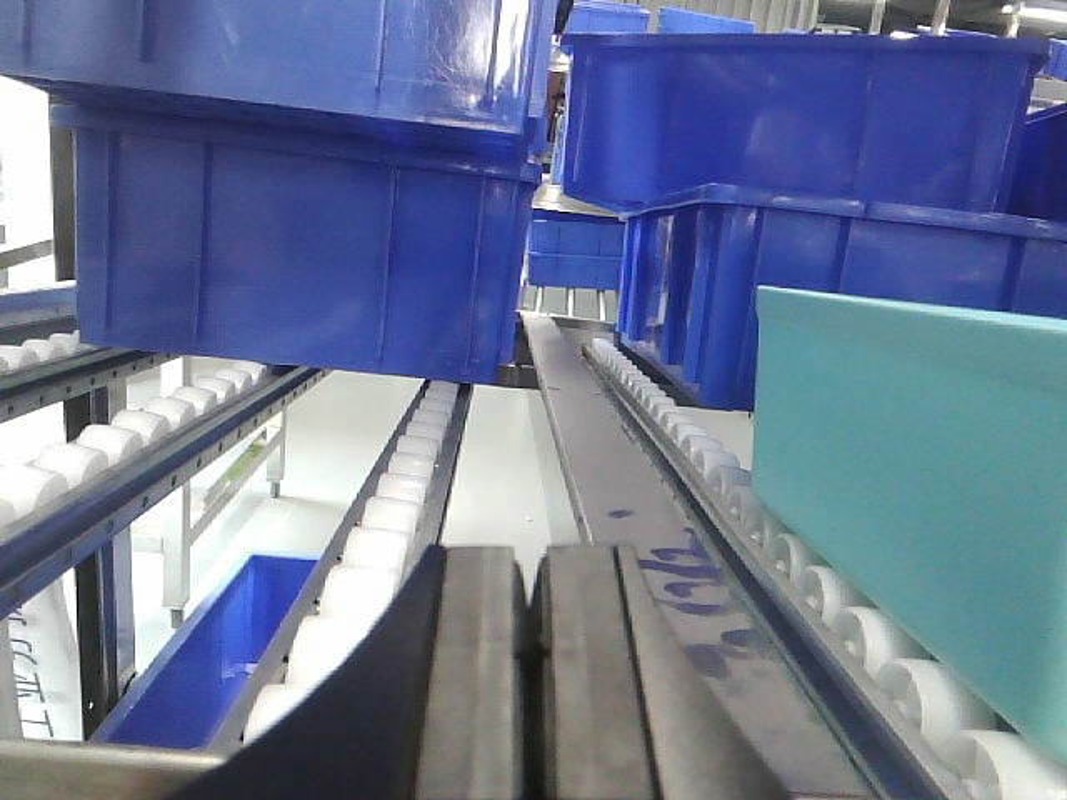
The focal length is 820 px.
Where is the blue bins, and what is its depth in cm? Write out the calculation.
Location: (300, 232)
Edges: (79, 224), (520, 272)
Size in the image = sqrt((520 - 79)^2 + (272 - 224)^2) = 444 px
Physical size ≈ 32.2 cm
Distance from the camera = focal length * physical size / size in the image = 820 * 32.2 / 444 = 59.5 cm
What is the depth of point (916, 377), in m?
0.277
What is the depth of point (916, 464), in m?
0.277
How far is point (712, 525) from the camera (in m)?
0.438
